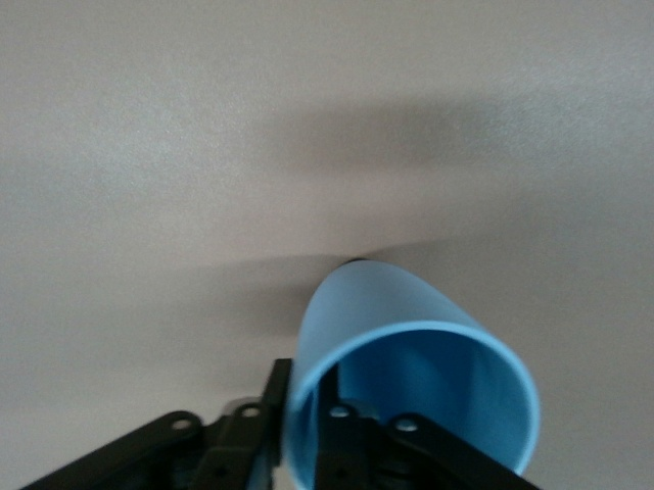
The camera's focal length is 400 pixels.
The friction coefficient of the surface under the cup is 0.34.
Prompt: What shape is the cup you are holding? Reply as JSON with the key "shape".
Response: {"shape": "cylindrical"}

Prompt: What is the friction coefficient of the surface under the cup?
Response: 0.34

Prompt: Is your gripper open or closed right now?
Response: Your gripper is partly closed, with its fingers on either side of the cup's wall.

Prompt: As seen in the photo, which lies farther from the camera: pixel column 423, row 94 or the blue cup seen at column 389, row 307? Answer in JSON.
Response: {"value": "pixel column 423, row 94"}

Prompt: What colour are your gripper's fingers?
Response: Black

